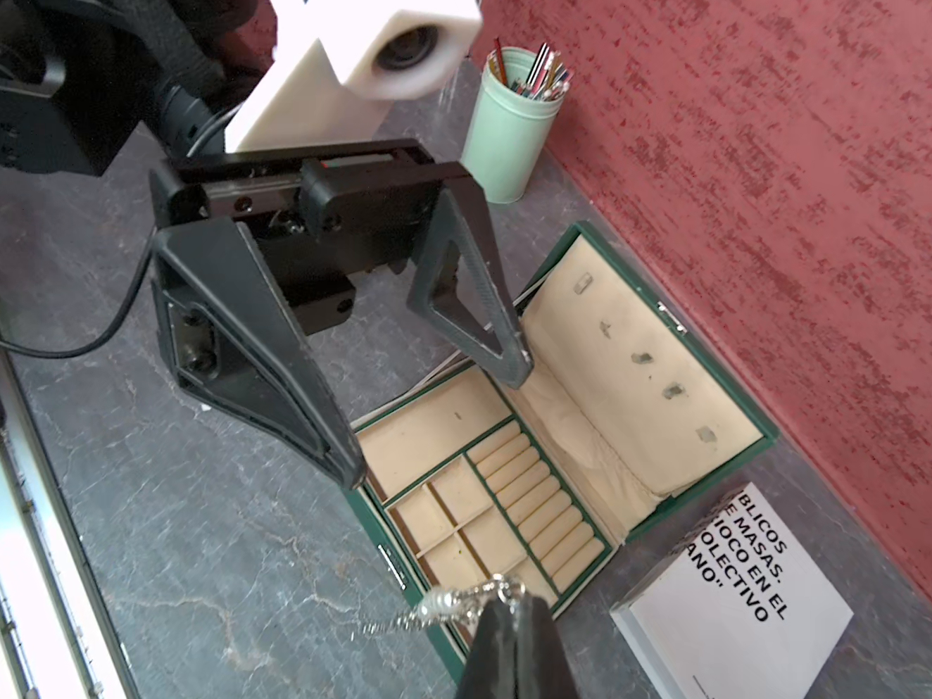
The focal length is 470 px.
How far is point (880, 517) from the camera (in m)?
0.640
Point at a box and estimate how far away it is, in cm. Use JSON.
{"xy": [515, 481], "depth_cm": 44.5}
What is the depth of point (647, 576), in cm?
48.7
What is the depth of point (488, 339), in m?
0.202
